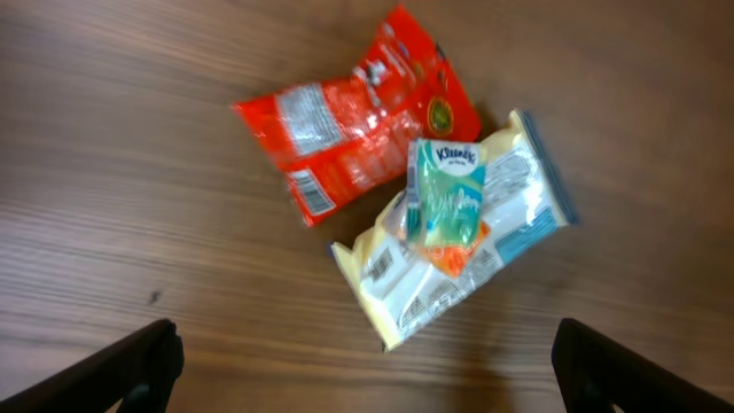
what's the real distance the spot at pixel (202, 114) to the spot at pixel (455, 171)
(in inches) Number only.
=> 7.0
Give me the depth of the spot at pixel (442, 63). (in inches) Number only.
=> 10.3
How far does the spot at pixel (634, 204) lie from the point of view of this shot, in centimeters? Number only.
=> 37.0
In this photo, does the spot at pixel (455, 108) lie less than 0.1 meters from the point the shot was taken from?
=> No
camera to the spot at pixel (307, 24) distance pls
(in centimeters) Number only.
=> 25.0
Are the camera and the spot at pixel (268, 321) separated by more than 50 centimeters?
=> No
